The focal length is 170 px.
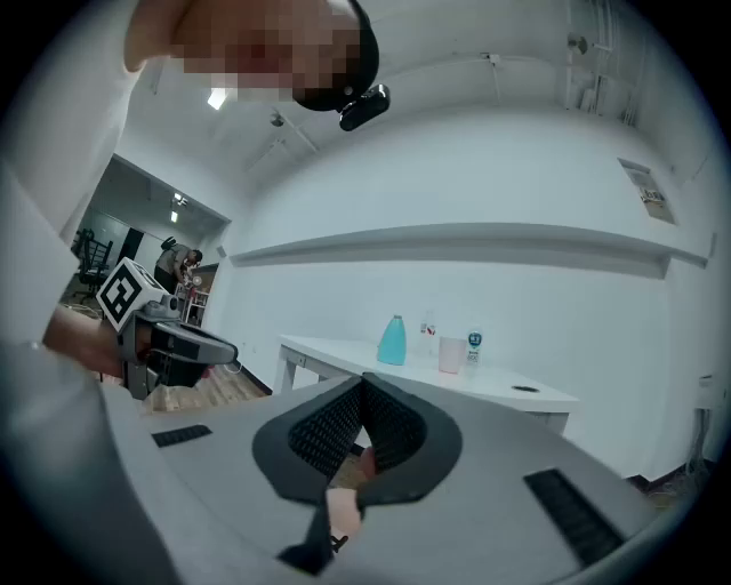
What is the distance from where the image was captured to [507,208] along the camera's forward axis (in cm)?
73.3

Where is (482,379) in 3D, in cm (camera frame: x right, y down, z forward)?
(30.4, 23.1, 36.1)

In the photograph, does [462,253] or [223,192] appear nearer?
[462,253]

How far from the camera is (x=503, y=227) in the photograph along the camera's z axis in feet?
2.51

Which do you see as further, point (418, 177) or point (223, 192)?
point (223, 192)

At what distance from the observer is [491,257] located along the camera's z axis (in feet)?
2.83

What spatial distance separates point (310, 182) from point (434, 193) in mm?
1476

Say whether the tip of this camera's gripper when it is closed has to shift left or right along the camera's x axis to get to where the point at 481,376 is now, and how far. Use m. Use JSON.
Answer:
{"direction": "right", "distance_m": 0.341}

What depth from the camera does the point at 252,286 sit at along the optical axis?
199.1cm

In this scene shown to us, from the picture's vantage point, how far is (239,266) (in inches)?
95.37

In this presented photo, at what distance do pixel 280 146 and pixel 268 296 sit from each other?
2.21 meters

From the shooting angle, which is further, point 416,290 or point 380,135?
point 380,135

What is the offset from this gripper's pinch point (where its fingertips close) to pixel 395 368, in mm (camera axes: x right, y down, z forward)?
(85, 142, 294)

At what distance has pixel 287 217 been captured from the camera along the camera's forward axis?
174.1 cm

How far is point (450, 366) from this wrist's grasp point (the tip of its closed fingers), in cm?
42.0

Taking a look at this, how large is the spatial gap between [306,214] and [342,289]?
0.88 meters

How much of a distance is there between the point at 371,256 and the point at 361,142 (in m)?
1.44

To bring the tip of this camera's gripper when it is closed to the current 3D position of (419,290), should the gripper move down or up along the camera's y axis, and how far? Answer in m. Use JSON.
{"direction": "up", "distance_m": 0.048}

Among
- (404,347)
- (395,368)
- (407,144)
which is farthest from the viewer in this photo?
(407,144)

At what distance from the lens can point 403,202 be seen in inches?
41.95

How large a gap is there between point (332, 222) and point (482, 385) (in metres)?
1.38

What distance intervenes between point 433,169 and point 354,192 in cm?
64.7

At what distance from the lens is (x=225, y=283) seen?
236.1cm

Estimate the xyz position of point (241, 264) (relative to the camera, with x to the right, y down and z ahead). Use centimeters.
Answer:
(-194.9, -40.5, 238.9)

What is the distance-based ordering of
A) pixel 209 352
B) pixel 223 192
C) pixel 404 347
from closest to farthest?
pixel 209 352 → pixel 404 347 → pixel 223 192

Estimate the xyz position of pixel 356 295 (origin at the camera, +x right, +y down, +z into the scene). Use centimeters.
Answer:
(-5.2, 3.9, 122.1)

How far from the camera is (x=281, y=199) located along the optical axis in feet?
6.53
